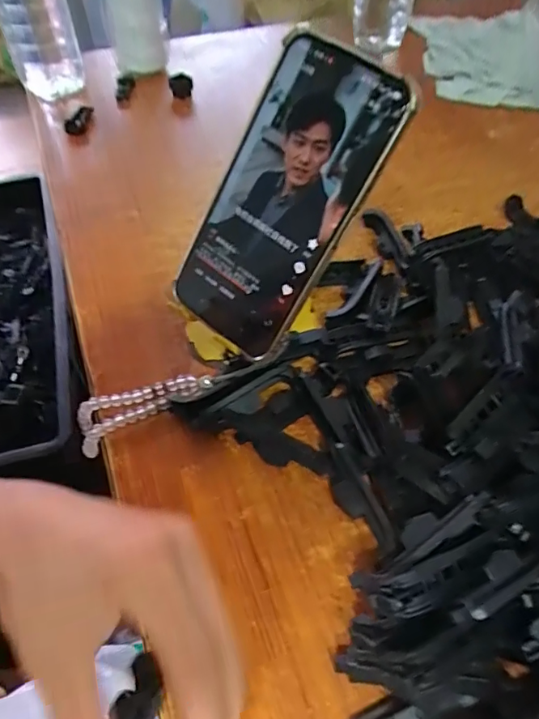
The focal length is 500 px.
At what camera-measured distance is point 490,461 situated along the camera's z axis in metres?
0.249

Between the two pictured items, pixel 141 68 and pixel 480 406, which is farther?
pixel 141 68

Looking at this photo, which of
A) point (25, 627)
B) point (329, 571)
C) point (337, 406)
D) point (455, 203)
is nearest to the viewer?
point (25, 627)

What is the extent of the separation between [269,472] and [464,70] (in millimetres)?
548

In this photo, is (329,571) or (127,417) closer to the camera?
(329,571)

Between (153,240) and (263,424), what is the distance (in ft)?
0.659

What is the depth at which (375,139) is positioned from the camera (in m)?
0.254

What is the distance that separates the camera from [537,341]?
1.031ft

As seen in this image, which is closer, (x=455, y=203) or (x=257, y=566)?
(x=257, y=566)

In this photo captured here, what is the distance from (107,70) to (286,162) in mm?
464

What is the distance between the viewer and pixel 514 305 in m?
0.344

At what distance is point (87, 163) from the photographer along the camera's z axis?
545 millimetres

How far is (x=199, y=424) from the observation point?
12.05 inches

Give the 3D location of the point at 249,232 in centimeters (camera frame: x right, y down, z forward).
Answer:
(-1.2, -7.4, 29.4)

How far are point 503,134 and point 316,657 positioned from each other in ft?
1.700

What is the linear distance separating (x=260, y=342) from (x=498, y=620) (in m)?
0.183

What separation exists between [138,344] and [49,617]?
20.9 cm

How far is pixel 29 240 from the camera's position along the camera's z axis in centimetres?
90.8

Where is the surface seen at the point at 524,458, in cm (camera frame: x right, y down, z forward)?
(11.9, 4.6, 23.4)

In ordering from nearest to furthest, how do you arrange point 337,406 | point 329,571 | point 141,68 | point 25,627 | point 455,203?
1. point 25,627
2. point 329,571
3. point 337,406
4. point 455,203
5. point 141,68

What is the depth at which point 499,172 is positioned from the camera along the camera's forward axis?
47.7 cm

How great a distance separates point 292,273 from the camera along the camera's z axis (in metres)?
0.286

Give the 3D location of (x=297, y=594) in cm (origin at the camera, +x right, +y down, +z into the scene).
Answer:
(1.4, 12.0, 25.7)
